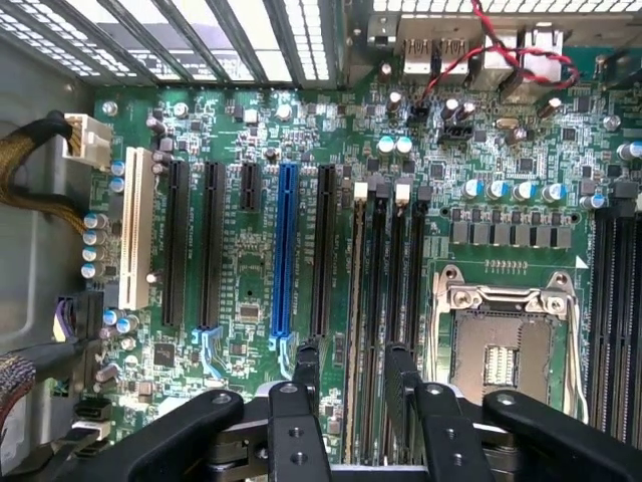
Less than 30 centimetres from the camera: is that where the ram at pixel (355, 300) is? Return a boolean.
true

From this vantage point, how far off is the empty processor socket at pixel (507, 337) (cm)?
approx. 20.4 centimetres

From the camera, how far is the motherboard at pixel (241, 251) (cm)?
approx. 21.7 centimetres

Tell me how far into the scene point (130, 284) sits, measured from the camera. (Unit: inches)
approx. 8.2 inches

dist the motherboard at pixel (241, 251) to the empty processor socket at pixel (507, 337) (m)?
approx. 0.148 metres

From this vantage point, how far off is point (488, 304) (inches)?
approx. 8.0 inches

